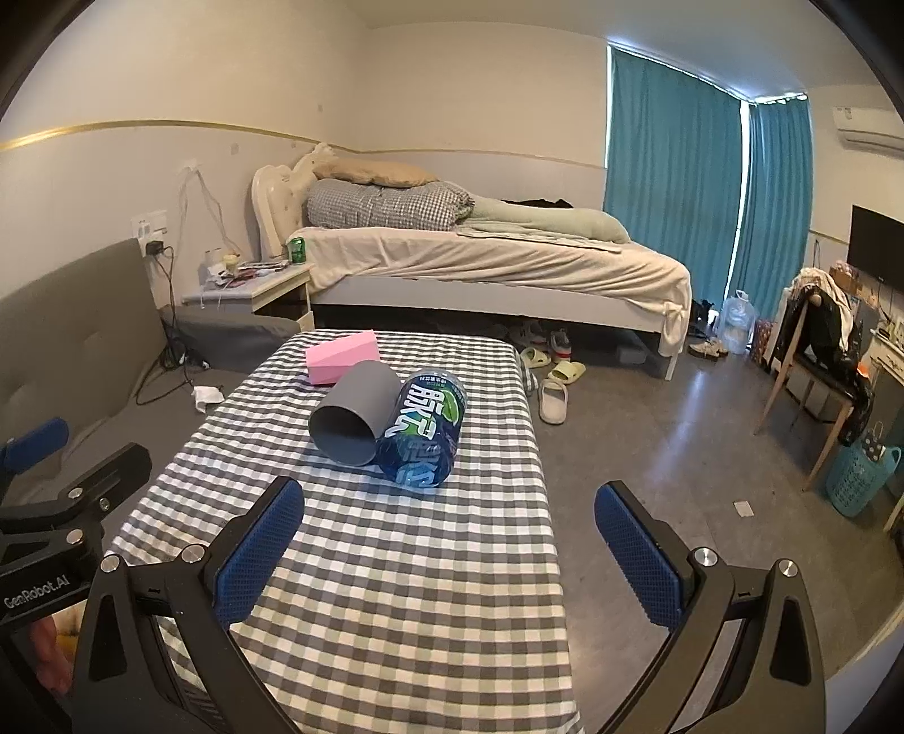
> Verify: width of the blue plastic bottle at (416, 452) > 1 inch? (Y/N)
Y
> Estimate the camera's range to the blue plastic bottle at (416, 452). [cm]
About 28.1 centimetres
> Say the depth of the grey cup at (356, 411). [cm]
About 29.4 centimetres
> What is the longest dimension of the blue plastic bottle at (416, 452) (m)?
About 0.116 metres
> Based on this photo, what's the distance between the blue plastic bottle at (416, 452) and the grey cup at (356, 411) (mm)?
About 64 millimetres
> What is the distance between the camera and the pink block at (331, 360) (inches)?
About 16.7 inches
